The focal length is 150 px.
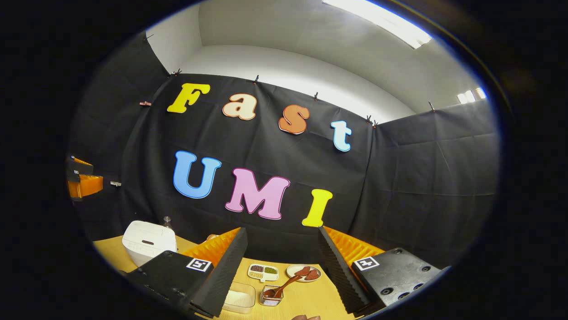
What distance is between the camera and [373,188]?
956 millimetres

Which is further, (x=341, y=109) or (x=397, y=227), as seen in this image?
(x=341, y=109)

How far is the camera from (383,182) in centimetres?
90.0

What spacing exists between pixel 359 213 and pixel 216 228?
1.027 meters

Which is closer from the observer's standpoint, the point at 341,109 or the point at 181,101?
the point at 181,101

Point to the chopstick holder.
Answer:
[271,296]

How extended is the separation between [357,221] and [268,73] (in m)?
1.759

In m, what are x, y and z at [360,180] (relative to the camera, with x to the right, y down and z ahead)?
(0.619, 0.187, 1.055)

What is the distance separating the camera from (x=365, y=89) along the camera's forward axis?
1796mm

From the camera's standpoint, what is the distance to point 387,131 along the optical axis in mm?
1050

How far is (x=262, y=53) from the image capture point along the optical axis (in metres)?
1.297

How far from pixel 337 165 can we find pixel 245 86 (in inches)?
39.26

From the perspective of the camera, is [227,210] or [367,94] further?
[367,94]

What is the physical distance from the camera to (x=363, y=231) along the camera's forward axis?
829 millimetres

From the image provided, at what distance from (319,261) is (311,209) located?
0.515 m

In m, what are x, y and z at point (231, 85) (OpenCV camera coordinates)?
(-0.417, -0.674, 0.978)

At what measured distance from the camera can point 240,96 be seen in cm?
97.7

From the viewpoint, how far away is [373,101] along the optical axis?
1.792 meters
